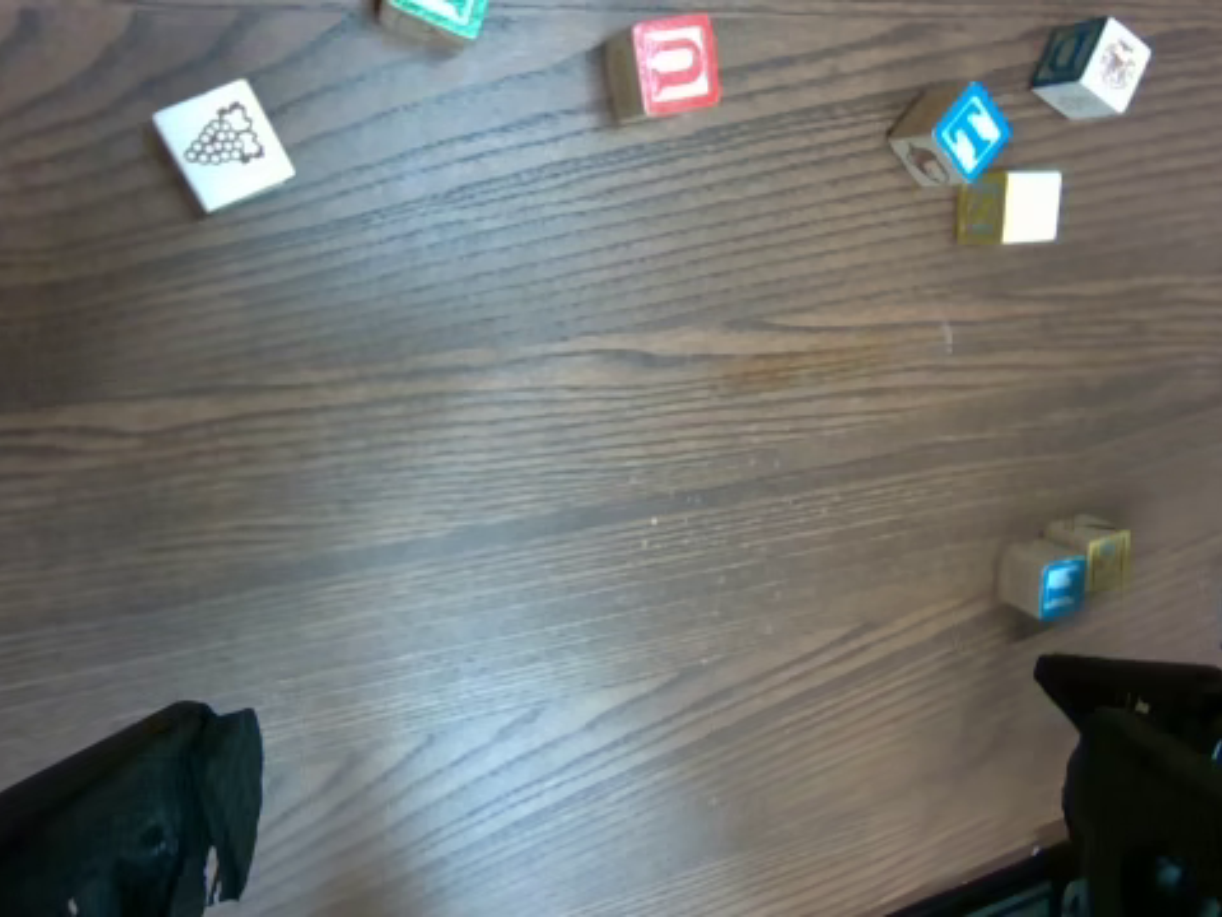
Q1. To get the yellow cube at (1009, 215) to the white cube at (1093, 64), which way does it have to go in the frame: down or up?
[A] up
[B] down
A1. [A] up

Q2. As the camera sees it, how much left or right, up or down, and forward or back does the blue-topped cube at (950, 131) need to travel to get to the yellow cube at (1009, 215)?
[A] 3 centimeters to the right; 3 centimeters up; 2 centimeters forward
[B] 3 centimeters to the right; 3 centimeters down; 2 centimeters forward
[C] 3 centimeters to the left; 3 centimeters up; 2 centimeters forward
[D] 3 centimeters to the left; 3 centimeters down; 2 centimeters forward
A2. [B] 3 centimeters to the right; 3 centimeters down; 2 centimeters forward

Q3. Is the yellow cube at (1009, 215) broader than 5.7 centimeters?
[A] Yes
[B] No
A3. [B] No

